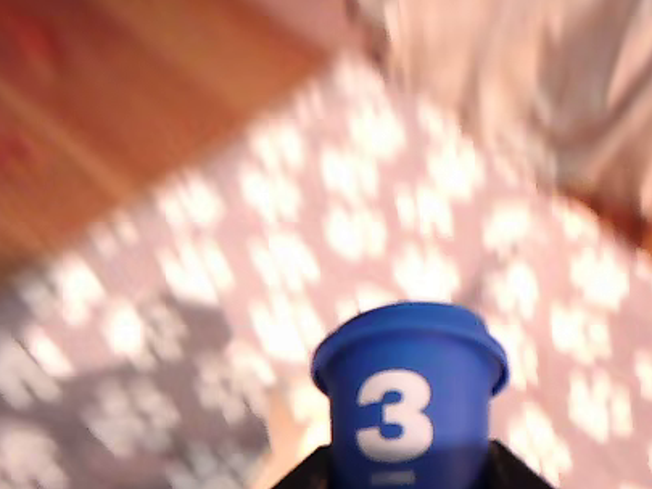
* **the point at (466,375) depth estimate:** 111 mm
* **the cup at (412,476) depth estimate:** 102 mm
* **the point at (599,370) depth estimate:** 338 mm
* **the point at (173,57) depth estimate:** 448 mm
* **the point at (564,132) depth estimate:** 540 mm
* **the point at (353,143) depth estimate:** 415 mm
